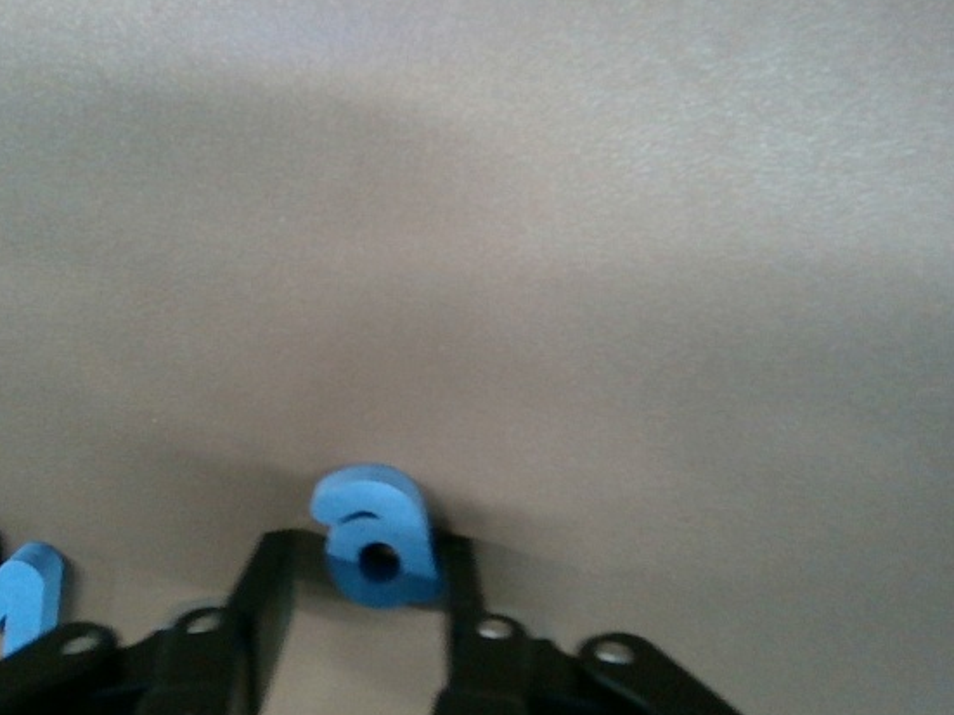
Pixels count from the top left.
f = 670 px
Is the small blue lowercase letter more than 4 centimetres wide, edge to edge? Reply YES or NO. NO
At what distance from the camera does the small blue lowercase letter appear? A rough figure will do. About 15 centimetres from the camera.
